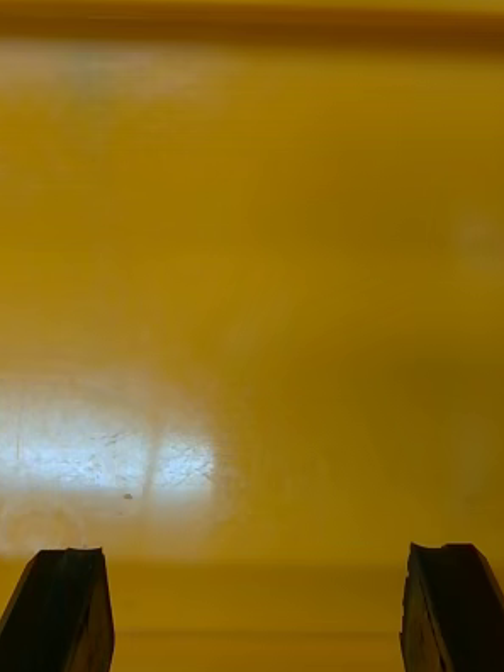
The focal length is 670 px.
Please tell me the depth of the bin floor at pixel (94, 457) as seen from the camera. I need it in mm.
Close to 281 mm.
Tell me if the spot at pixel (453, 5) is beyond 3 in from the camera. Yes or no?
yes
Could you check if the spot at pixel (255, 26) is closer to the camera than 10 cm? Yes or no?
no
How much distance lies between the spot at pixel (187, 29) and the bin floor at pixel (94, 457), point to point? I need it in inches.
Around 6.7 in.
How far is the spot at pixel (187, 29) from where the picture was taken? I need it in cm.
Maybe 20.5 cm.
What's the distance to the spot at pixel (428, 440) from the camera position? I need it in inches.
It's about 10.9 in away.
